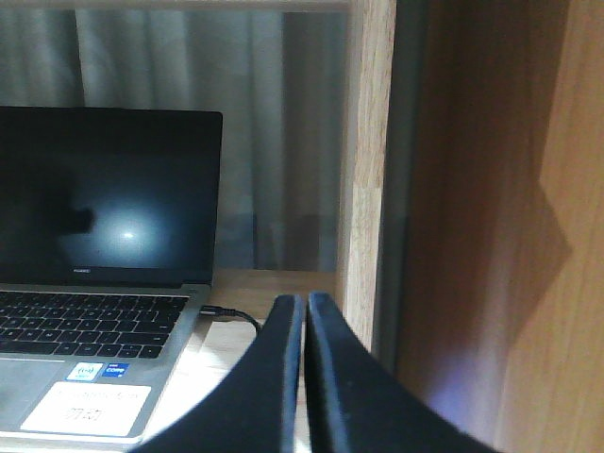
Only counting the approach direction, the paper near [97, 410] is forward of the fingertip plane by 186 mm.
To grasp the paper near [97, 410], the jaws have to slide left.
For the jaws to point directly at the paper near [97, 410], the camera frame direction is down.
